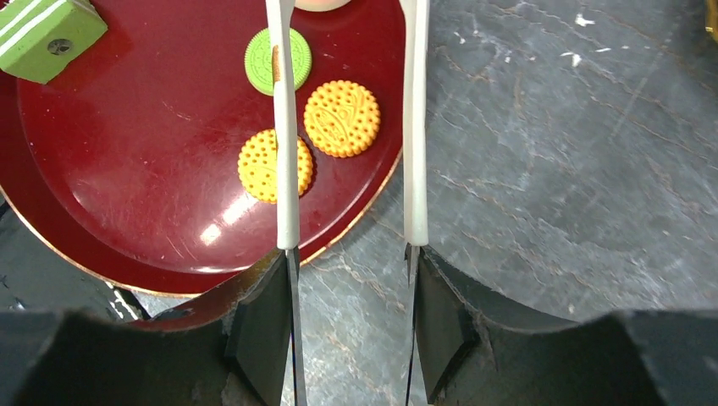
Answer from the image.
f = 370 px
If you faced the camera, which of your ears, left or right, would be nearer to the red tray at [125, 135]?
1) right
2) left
1
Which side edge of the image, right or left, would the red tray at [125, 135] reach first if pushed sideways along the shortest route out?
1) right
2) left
2
